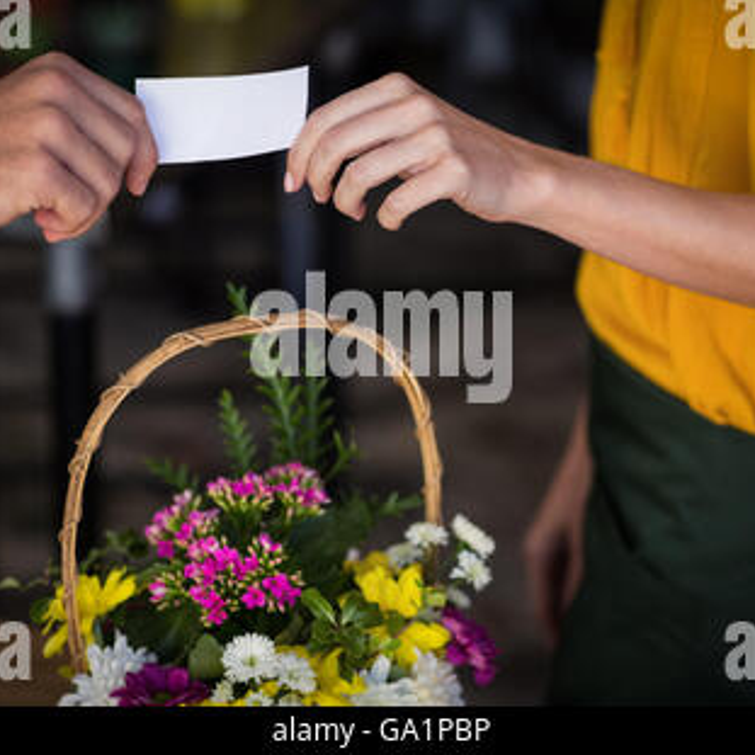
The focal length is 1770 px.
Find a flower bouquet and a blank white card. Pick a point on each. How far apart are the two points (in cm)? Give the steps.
Flower bouquet: at (270, 566), depth ≈ 100.4 cm
Blank white card: at (224, 115), depth ≈ 97.6 cm
Gap across the image ≈ 25.4 cm
Depth gap = 100.4 - 97.6 = 2.8 cm
Straight-line distance = √(gap across the image² + depth gap²) = √(25.4² + 2.8²) = 25.6 cm
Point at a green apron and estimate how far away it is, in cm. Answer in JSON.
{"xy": [719, 559], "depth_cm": 125.4}
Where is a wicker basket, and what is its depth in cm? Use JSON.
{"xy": [205, 341], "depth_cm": 97.9}
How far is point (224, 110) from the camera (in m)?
0.975
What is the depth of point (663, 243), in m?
1.045
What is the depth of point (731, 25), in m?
1.134
